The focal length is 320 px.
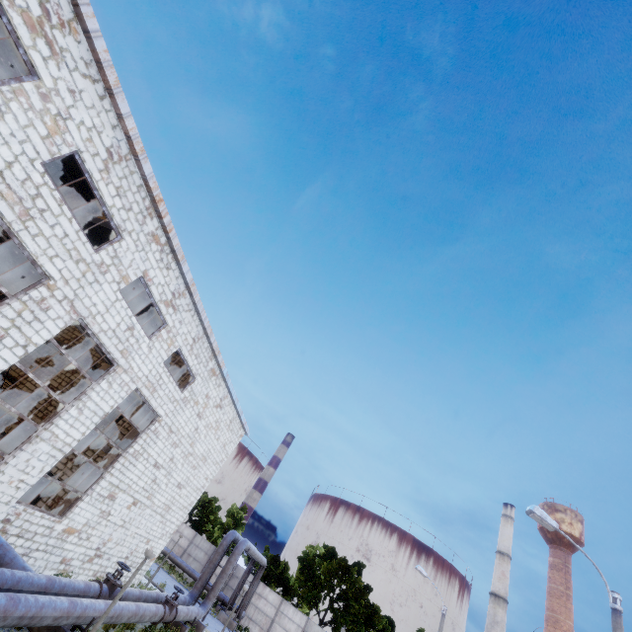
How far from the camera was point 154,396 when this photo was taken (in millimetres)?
15078

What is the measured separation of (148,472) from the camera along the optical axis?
16.7 metres

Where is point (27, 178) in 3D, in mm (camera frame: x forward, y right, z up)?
(8148, -7448, 3552)

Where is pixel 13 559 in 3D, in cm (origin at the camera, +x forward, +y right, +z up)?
(901, -863, -694)

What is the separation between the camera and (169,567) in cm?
3222

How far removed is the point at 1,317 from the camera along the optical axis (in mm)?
8688

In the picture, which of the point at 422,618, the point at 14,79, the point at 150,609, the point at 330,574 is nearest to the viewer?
the point at 14,79

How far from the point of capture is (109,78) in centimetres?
873

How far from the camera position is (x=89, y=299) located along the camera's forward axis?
420 inches

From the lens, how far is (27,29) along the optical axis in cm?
724

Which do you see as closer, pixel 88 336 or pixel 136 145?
pixel 136 145

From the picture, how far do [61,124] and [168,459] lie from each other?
16286 mm

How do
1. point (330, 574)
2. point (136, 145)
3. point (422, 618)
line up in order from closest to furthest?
point (136, 145), point (330, 574), point (422, 618)

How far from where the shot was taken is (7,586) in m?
7.87

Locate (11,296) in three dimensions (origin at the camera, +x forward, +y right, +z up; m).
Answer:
(8.84, -8.53, 0.54)

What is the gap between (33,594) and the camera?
307 inches

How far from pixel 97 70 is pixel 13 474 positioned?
12755 millimetres

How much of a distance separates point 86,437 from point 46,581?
6.70 meters

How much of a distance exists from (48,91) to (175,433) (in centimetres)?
1551

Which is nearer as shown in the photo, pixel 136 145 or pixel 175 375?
pixel 136 145

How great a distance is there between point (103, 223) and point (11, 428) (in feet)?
40.6

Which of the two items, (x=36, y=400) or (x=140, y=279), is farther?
(x=36, y=400)

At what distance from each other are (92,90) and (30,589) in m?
13.6
